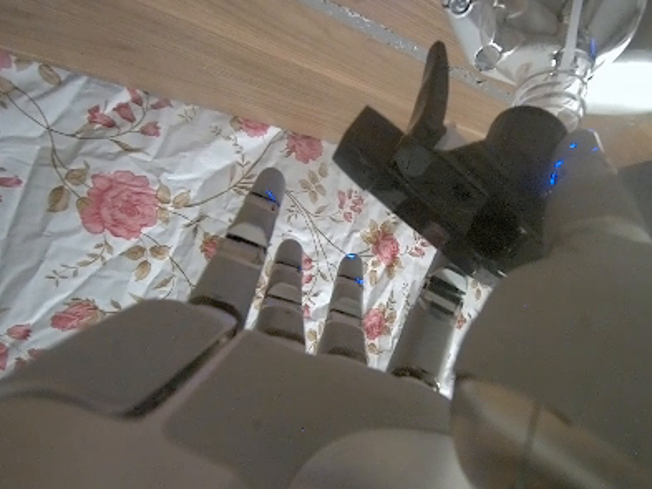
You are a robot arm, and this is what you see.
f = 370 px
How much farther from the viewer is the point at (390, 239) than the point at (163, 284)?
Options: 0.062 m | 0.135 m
0.135 m

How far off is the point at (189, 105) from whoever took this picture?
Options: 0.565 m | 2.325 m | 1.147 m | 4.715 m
0.565 m

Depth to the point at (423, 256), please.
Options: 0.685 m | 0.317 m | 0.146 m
0.685 m

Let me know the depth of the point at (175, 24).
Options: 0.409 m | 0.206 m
0.409 m

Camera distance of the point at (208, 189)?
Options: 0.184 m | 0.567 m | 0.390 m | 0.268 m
0.567 m

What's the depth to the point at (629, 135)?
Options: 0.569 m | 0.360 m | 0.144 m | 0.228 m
0.569 m

